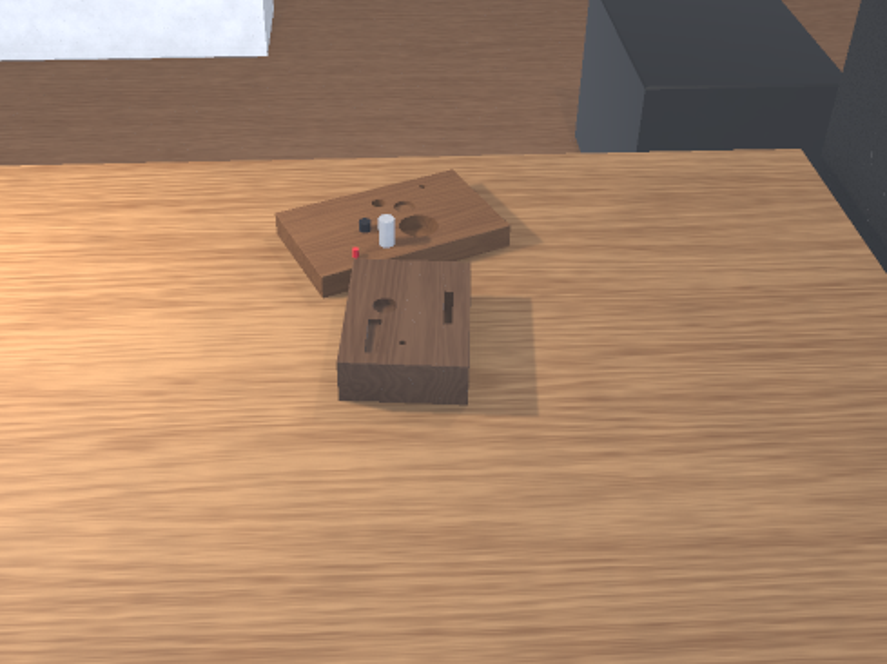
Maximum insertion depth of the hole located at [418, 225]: 15mm
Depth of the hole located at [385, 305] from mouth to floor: 7mm
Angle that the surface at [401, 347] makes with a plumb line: 89 deg
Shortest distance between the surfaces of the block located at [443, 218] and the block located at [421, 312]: 8mm
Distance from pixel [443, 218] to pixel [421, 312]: 183mm
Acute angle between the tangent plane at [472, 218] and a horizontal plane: 0 deg
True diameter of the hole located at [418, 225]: 40mm
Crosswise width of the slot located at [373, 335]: 11mm
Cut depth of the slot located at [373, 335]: 5mm
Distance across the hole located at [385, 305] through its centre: 22mm
